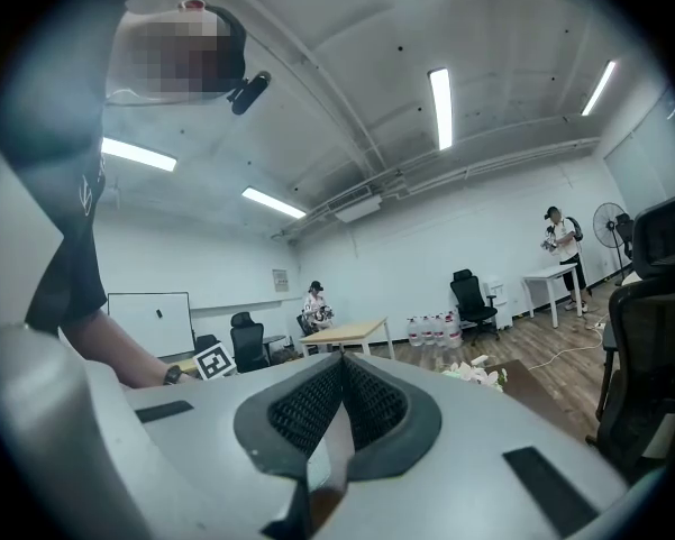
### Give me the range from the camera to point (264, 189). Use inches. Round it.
117 in

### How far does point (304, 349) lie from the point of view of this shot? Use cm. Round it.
223 cm

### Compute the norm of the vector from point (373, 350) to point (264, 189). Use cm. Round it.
388 cm

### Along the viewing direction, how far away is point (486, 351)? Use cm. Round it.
167 cm

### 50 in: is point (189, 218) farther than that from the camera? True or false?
True

